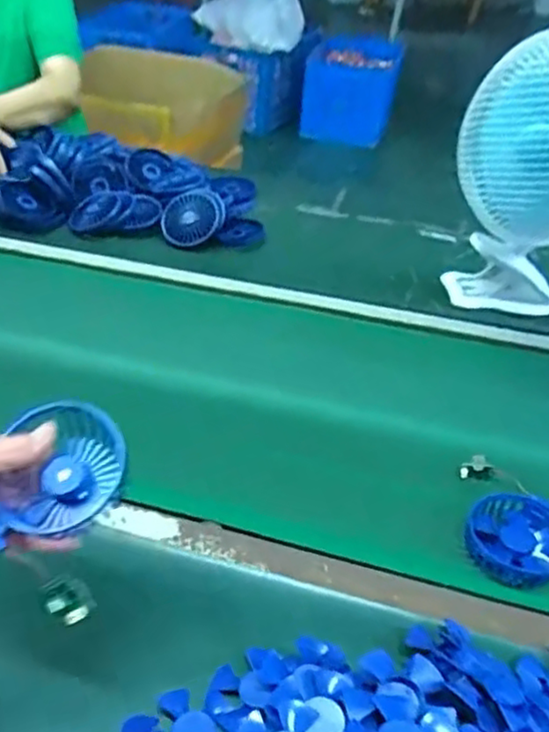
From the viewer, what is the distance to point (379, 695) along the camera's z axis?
46.6cm

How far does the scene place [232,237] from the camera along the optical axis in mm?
1043

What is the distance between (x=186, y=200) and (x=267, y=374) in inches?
13.84

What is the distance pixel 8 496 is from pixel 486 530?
1.412 feet

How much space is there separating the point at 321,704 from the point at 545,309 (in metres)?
0.66

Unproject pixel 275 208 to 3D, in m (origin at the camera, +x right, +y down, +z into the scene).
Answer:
(-0.003, -0.256, 1.178)

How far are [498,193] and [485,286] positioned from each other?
147 mm

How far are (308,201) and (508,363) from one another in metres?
0.49

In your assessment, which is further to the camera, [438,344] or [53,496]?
[438,344]

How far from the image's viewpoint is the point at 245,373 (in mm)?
829

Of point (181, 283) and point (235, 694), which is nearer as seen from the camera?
point (235, 694)

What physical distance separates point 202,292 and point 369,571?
48.8 cm

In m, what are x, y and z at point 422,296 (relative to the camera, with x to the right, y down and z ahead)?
(0.200, -0.092, 0.996)

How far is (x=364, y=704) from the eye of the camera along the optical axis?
0.47 meters

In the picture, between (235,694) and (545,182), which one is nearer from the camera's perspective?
(235,694)

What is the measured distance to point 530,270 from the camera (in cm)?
96.6

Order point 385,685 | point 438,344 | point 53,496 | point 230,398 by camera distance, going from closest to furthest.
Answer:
1. point 53,496
2. point 385,685
3. point 230,398
4. point 438,344

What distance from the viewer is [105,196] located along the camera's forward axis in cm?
104.6

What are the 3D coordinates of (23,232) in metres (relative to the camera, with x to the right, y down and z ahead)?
(-0.375, -0.198, 1.014)

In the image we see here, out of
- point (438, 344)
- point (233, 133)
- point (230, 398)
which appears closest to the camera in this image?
point (230, 398)

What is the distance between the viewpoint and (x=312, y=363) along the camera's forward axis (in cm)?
85.2

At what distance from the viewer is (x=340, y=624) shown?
0.54m

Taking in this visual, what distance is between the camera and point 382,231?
1.11 meters
